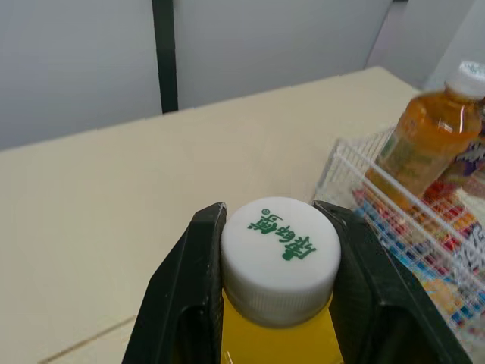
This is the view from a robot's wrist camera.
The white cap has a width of 29 millimetres.
